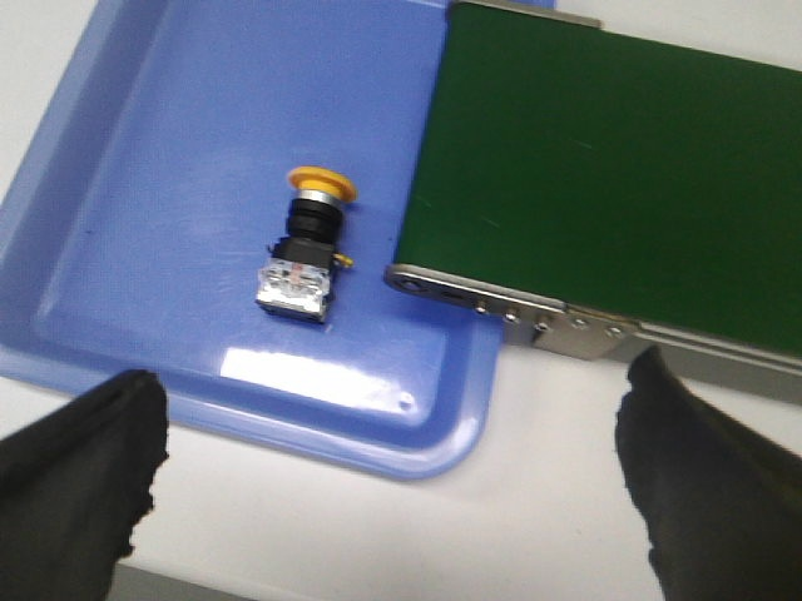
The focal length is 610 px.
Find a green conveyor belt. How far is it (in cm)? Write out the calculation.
Location: (602, 174)
Opposite edges: (585, 357), (660, 44)
Span in pixels = sqrt((660 - 585)^2 + (357 - 44)^2) = 322 px
True span ≈ 16.5 cm
Distance = focal length * true span / span in pixels = 610 * 16.5 / 322 = 31.3 cm
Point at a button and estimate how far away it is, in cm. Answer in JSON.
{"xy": [303, 246], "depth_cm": 31.2}
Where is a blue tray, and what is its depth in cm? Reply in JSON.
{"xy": [151, 150], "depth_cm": 36.1}
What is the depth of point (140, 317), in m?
0.329
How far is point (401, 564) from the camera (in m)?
0.293
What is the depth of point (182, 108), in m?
0.371
